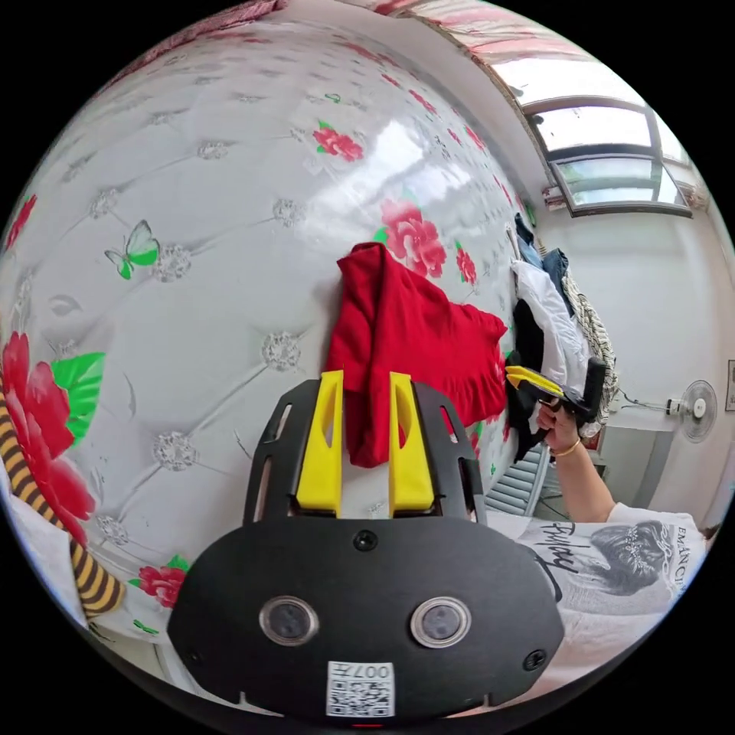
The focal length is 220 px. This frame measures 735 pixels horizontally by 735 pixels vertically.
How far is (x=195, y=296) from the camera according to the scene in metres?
0.11

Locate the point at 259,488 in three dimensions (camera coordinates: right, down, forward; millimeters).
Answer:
(-38, 39, 62)

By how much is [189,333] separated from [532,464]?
219.5 cm

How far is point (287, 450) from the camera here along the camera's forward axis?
74 mm

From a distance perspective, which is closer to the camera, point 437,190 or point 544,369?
point 437,190

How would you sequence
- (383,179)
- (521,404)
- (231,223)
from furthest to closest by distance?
1. (521,404)
2. (383,179)
3. (231,223)

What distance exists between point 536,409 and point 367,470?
0.54 meters

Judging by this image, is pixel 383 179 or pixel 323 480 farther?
pixel 383 179

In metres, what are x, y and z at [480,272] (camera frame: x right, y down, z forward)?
(0.226, -0.206, 0.376)

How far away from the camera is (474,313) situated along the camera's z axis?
301mm

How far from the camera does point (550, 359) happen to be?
0.44 m

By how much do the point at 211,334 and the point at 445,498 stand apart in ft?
0.51

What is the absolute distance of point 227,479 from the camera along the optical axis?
0.405 ft

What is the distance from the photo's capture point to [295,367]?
158 millimetres

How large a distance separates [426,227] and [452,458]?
1.032 feet

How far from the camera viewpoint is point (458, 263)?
31.6cm

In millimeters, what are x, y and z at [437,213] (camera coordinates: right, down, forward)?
(113, -265, 288)

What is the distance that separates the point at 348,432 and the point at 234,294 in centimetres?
13.9

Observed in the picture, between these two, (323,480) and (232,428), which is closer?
(323,480)

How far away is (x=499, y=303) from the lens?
442mm

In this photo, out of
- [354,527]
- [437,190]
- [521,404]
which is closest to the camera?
[354,527]

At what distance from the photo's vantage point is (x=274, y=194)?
136mm

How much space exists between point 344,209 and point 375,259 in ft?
0.24
